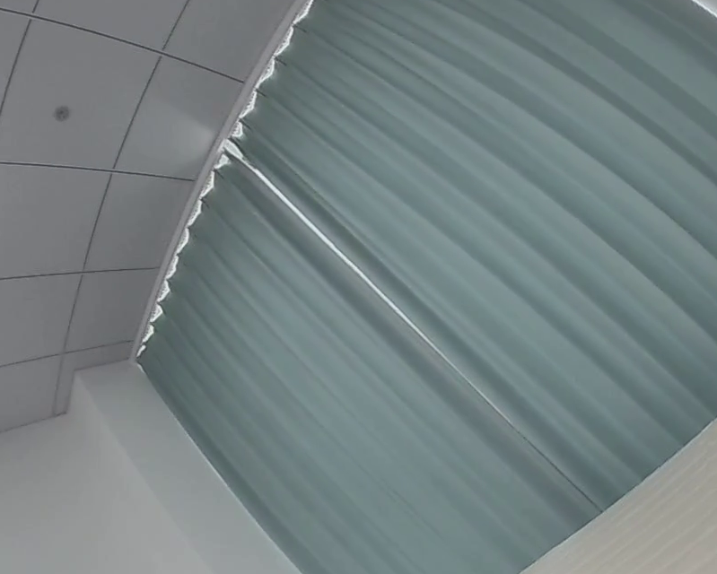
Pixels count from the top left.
* **camera proximity the spot at pixel 695,80 vs the spot at pixel 83,507:** the spot at pixel 695,80
* **camera depth of the spot at pixel 715,39:** 1.30 m
* **the spot at pixel 439,349 camera range:** 1.91 m
* **camera depth of the spot at pixel 505,93:** 1.74 m
* **the spot at pixel 161,493 camera range:** 2.47 m
